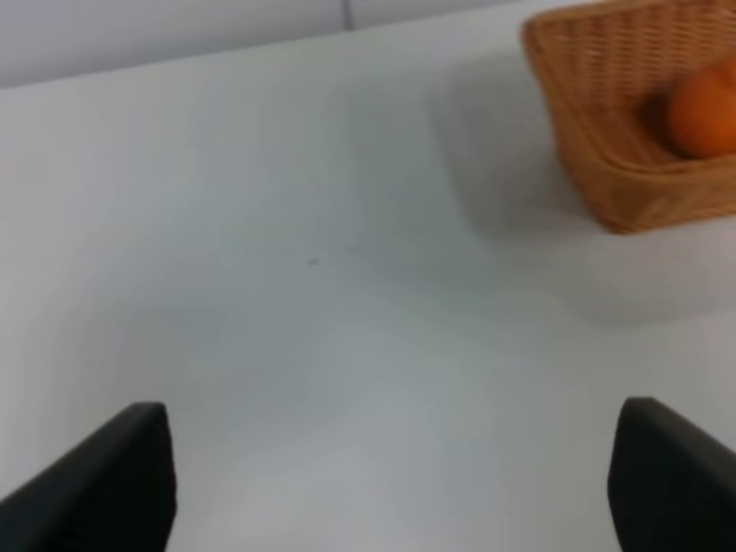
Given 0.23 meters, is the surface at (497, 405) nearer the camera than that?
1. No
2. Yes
1.
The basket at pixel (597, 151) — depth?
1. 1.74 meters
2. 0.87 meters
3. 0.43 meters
3.
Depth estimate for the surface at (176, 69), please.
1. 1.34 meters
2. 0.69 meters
2.
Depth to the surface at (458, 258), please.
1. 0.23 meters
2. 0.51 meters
2.
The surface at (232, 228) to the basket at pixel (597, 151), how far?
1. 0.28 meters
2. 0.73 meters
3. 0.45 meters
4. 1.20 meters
1.
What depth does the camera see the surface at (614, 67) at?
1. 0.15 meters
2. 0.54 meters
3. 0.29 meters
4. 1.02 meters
2.
